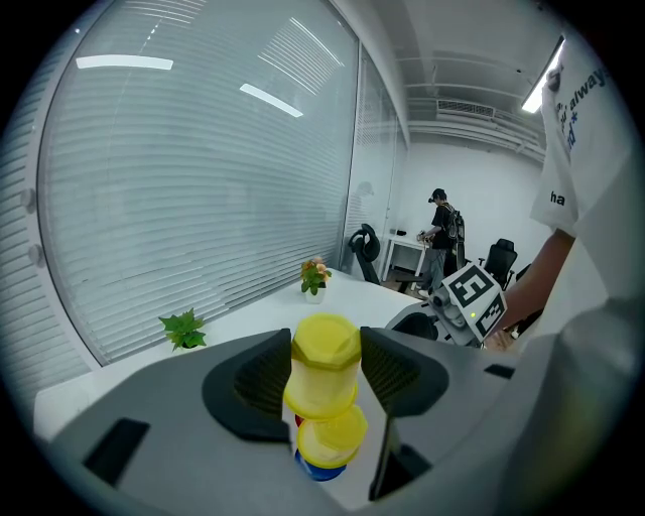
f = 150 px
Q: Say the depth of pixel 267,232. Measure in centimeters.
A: Around 47.1 centimeters.
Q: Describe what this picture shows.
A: A wide-angle view shows dark gripper jaws around a yellow object above a white table in an office-like room, with people nearby.
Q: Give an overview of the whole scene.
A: A gripper with dark jaws is around a yellow object, with another yellow object and something blue beneath it. Two small potted plants stand on a white table beside a glass partition with blinds. On the right, someone in a white top is close to the camera near a device with black-and-white markers, and another person in a black cap stands farther back.
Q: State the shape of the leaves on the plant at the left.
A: Pointed
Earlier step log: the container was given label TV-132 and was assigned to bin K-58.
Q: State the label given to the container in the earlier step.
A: The container was given label TV-132.
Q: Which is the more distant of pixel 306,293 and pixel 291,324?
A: Pixel 306,293 is further.
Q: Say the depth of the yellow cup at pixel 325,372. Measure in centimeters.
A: Roughly 8.7 centimeters from the viewpoint.
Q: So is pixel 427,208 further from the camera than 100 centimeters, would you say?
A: Yep
